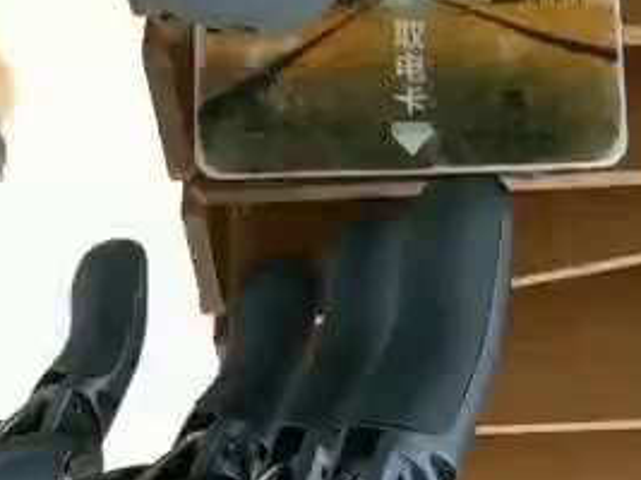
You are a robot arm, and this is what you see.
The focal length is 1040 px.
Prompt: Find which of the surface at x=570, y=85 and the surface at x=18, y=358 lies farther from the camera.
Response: the surface at x=18, y=358

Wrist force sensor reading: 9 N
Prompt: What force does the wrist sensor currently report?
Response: 9 N

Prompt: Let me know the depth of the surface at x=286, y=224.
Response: about 17.7 cm

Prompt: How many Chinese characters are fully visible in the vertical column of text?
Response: Three characters

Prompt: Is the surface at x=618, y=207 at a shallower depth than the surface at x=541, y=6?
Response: no

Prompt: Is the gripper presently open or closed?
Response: The fingers of the gripper are extended and appear to be open.

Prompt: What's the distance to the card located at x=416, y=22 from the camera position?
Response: about 13.7 cm

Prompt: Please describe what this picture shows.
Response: The dark fingers of a robotic hand extend toward a card bearing white Chinese characters and a downward-pointing arrow, with a brown slatted surface behind them and a bright white area at the left.

